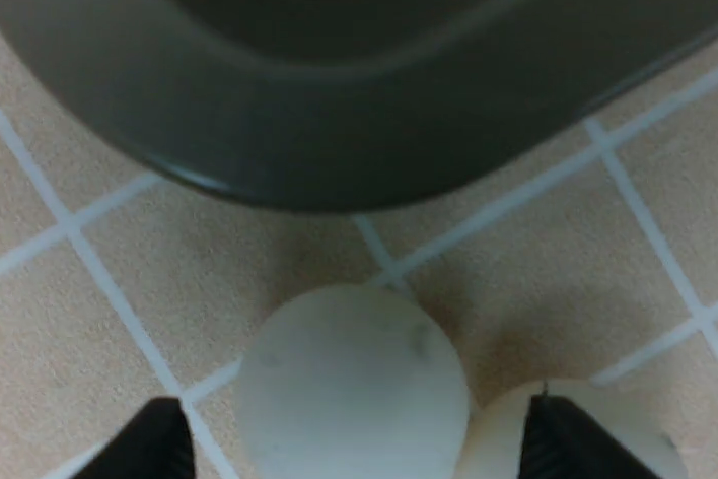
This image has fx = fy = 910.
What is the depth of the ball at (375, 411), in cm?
15.3
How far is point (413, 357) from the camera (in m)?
0.147
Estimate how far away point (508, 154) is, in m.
0.087
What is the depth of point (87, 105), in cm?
8.4
